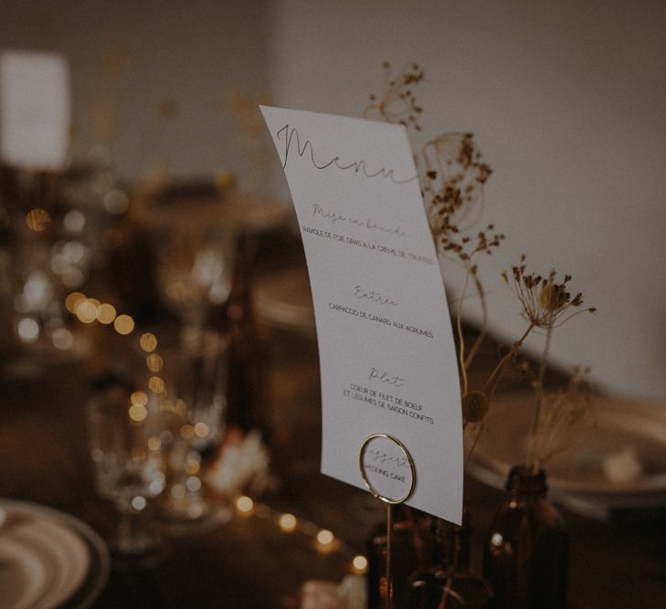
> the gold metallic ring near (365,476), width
About 38 millimeters
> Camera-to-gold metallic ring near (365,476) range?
About 711 millimeters
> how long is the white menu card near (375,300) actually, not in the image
About 193 millimeters
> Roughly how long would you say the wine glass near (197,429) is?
About 152 millimeters
